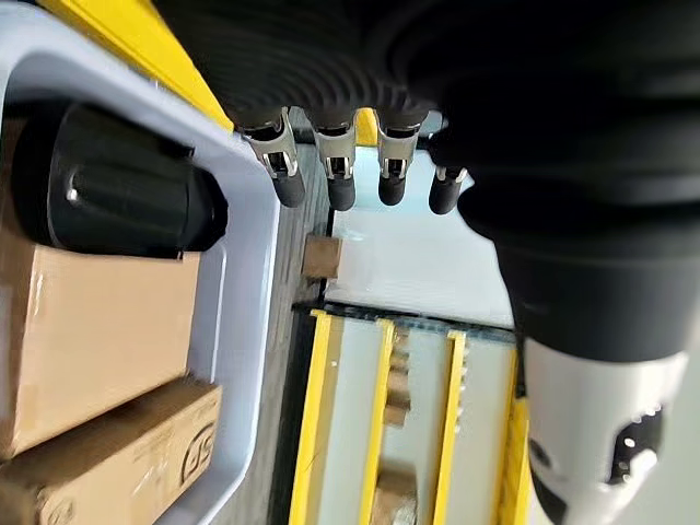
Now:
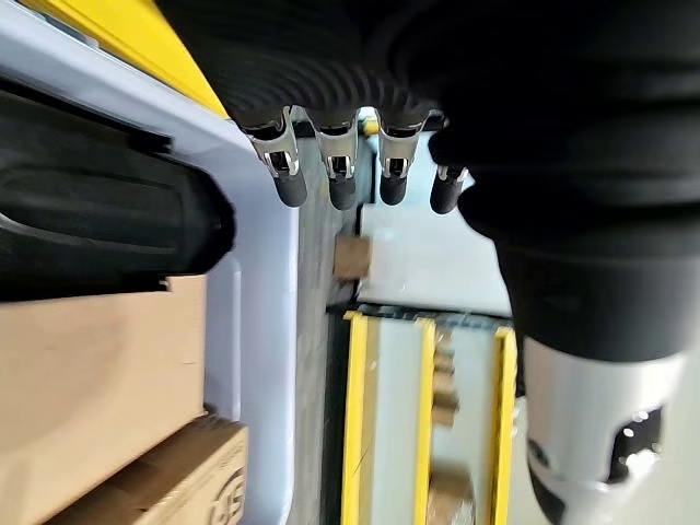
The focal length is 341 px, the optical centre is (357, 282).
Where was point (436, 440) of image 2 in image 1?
[387, 438]
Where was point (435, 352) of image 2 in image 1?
[392, 352]
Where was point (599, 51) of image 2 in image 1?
on the gripper
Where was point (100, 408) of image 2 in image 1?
[111, 341]
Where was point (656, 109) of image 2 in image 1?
on the gripper
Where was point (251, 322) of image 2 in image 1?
[238, 290]
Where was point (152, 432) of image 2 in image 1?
[146, 374]
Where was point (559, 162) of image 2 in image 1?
on the gripper
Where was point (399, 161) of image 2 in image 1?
on the gripper
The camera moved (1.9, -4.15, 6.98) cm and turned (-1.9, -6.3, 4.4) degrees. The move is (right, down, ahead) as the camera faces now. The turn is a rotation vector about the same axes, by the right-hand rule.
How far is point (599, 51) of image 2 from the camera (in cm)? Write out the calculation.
In image 1: it moves with the camera, so can't triangulate
Depth ≈ 4.3 cm
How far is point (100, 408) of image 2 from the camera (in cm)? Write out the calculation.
In image 1: (111, 341)
Lens distortion: small
Without the rotation = (111, 341) rotated by (1.9, 6.3, -4.4) degrees = (169, 342)
Shift in x = 169 − 100 = 69 px
Pixels from centre = 169 − 357 = -188 px
Depth = (focal length × move right − pixels from centre × move ahead) ÷ shift = (341 × 1.9 − (-188) × 6.98) ÷ 69 = (647.9 − (-1312.24)) ÷ 69 = 1960.14 ÷ 69 = 28.4 cm
